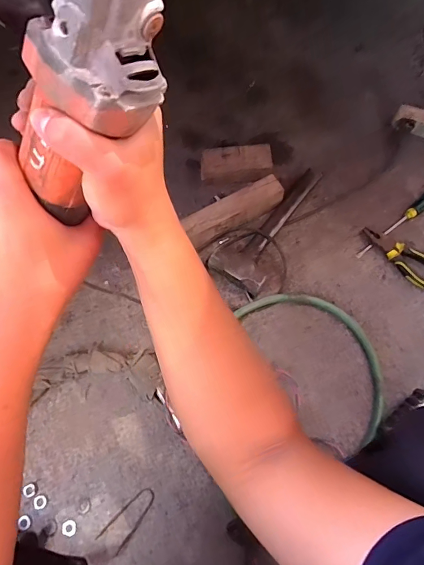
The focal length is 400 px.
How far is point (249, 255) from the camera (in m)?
0.803
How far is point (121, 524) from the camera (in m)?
0.648
